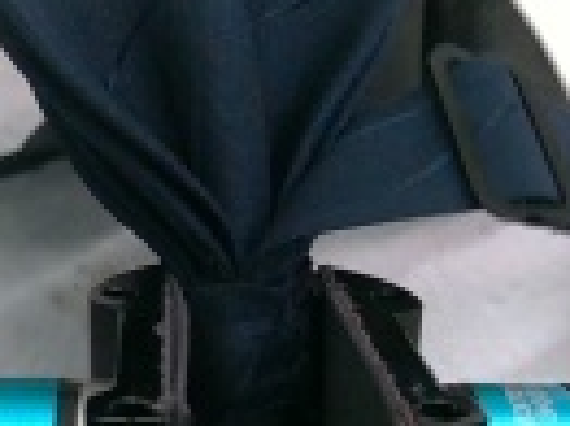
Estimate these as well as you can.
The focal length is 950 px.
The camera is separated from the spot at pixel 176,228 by 8.2cm.
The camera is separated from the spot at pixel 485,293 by 14.6cm.
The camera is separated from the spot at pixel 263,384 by 8.9cm.
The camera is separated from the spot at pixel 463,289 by 14.5cm.
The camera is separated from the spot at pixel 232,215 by 8.2cm.
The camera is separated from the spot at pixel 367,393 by 8.2cm.
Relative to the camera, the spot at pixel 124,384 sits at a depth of 7.8cm.
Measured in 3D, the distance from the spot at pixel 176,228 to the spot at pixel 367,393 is 2.2cm.
